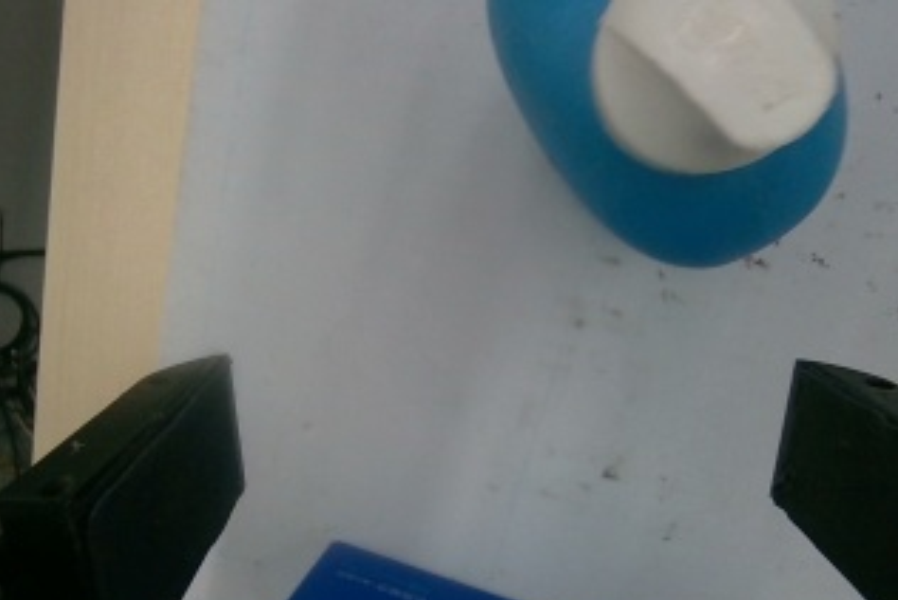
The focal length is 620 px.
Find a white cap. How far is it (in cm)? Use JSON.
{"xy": [711, 66], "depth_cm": 7.7}
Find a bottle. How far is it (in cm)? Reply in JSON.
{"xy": [680, 92], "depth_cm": 7.9}
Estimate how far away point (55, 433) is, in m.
0.375
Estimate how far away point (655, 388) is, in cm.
28.6
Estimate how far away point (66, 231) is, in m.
0.343
